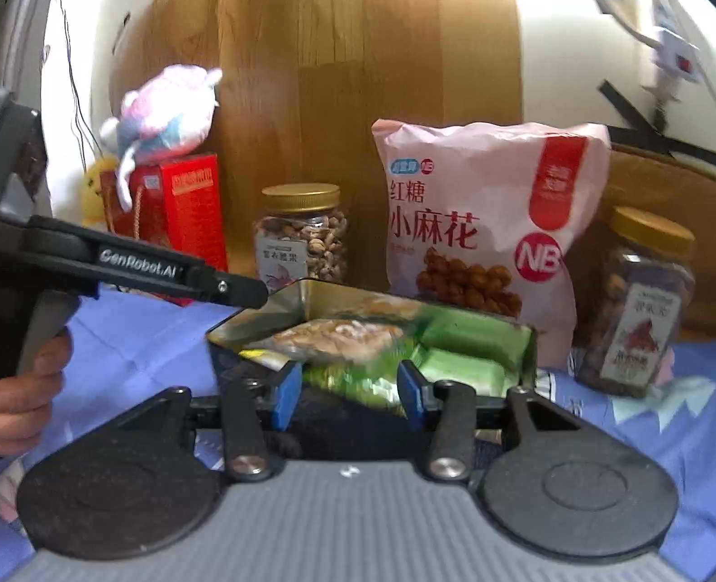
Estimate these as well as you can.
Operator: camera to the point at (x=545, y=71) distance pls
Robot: 0.257 m
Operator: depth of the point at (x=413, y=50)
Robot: 0.294 m
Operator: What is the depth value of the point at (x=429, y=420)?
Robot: 0.092 m
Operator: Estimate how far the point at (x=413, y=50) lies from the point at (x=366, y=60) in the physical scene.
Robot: 0.056 m
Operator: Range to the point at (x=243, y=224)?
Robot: 0.480 m
